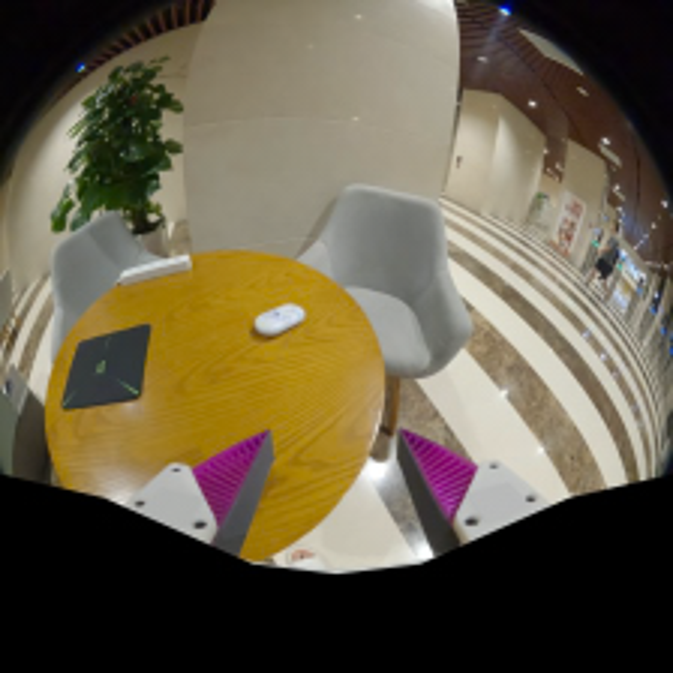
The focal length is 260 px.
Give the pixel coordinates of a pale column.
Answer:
[322, 106]

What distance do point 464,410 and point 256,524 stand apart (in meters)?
1.436

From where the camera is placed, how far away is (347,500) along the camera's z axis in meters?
0.925

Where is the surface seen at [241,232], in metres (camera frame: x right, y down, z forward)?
(-0.438, -0.473, 1.093)

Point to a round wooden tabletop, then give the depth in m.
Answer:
[211, 377], 0.401 m

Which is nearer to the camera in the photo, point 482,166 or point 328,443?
point 328,443

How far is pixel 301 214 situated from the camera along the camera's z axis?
1.171 meters

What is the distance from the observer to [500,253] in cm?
347.8

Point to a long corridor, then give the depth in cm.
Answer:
(557, 286), 309.0 cm

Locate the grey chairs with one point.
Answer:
(401, 256)

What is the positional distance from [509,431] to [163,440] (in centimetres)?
169.0

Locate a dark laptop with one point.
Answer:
(109,371)

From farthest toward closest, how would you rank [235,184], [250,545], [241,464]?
[235,184] → [250,545] → [241,464]

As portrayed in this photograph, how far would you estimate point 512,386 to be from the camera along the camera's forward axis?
154.4 cm

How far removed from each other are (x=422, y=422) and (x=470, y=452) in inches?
13.09

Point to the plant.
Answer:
(121,136)

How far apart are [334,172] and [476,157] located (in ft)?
20.417

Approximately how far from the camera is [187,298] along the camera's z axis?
0.542 m

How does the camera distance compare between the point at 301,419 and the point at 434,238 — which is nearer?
the point at 301,419

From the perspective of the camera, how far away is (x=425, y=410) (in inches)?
53.74

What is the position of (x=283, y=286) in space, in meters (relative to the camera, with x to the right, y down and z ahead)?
(-0.124, -0.114, 0.603)

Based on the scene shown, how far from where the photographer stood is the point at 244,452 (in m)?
0.123

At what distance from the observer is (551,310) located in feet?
8.113
